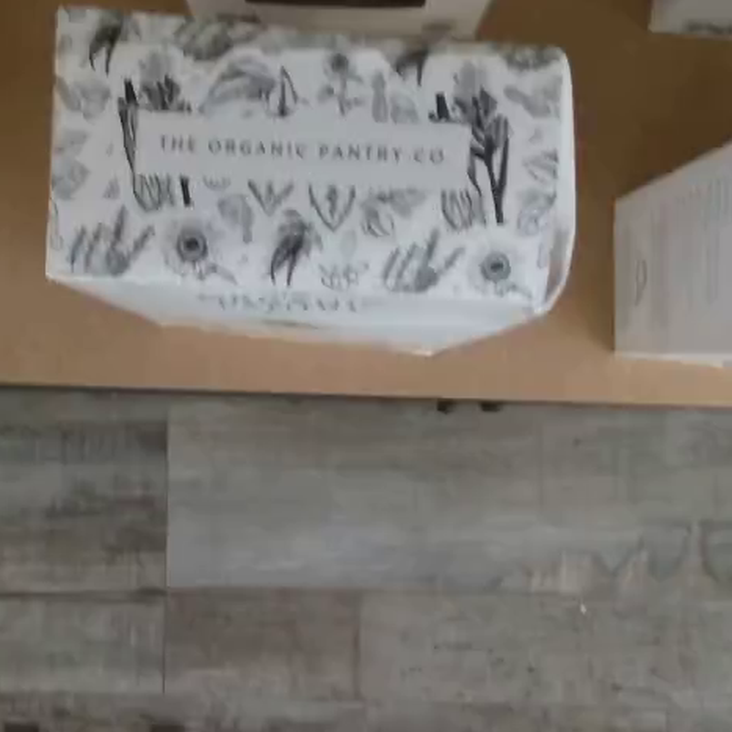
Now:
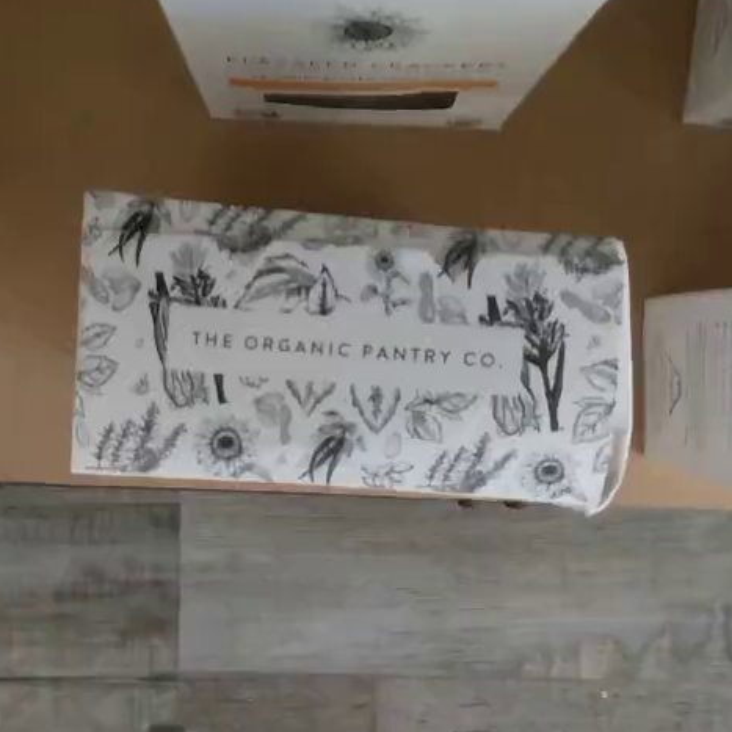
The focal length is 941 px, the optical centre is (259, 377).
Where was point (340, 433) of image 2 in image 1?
[299, 232]
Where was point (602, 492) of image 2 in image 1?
[547, 290]
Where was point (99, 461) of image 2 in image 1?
[72, 265]
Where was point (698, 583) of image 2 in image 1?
[675, 498]
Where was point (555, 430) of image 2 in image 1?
[500, 223]
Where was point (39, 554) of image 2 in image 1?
[31, 472]
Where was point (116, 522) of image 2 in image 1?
[106, 441]
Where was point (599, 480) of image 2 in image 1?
[543, 276]
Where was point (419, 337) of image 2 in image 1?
[372, 135]
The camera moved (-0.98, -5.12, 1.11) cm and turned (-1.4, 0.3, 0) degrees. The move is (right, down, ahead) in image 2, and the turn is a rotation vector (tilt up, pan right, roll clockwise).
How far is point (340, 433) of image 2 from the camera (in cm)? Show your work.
In image 1: (299, 232)
Lens distortion: small
Without the rotation = (299, 232) rotated by (1.4, -0.3, 0) degrees = (294, 208)
Shift in y = 208 − 433 = -225 px
Pixels from centre = 208 − 377 = -169 px
Depth = (focal length × move down − pixels from centre × move ahead) ÷ shift = (941 × (-5.12) − (-169) × 1.11) ÷ (-225) = (-4817.92 − (-187.59)) ÷ (-225) = -4630.33 ÷ (-225) = 20.6 cm
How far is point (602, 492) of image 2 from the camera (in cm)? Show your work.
In image 1: (547, 290)
Lens distortion: small
Without the rotation = (547, 290) rotated by (1.4, -0.3, 0) degrees = (542, 267)
Shift in y = 267 − 492 = -225 px
Pixels from centre = 267 − 377 = -110 px
Depth = (focal length × move down − pixels from centre × move ahead) ÷ shift = (941 × (-5.12) − (-110) × 1.11) ÷ (-225) = (-4817.92 − (-122.1)) ÷ (-225) = -4695.82 ÷ (-225) = 20.9 cm
